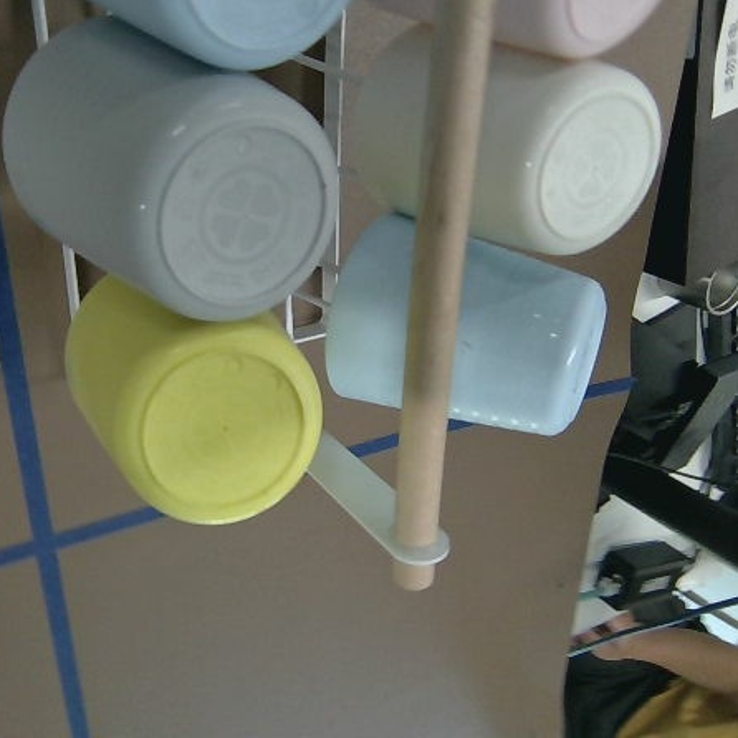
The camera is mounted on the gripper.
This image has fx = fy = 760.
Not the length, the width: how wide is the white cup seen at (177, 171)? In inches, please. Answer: 2 inches
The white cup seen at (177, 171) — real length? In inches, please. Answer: 4 inches
